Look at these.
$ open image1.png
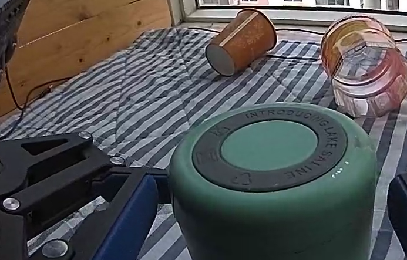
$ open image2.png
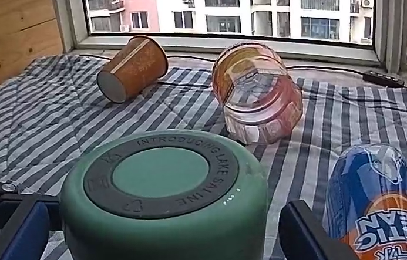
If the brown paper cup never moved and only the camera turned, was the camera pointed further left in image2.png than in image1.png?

no

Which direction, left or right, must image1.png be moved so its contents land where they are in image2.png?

left

